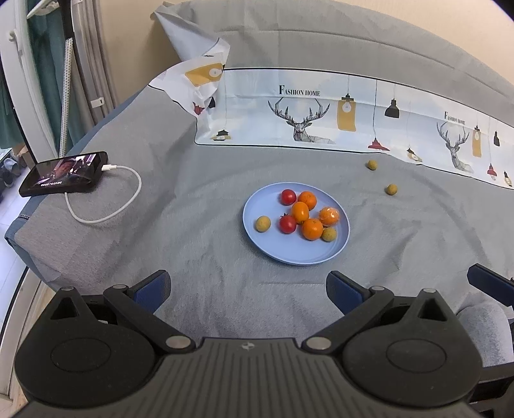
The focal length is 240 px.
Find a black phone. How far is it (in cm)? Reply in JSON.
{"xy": [74, 173], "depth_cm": 26.5}
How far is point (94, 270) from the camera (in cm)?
23.3
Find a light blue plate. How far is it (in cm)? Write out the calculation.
Position in the image: (291, 249)
Opposite edges: (242, 219), (349, 228)
Size in the image = sqrt((349 - 242)**2 + (228 - 219)**2) = 107 px
True size ~ 19.4 cm
Distance from the camera = focal length * true size / size in the image = 240 * 19.4 / 107 = 43.5 cm
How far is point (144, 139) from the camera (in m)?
0.38
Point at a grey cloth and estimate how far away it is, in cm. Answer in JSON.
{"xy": [414, 240], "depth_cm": 40.2}
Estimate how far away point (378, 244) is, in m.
0.41
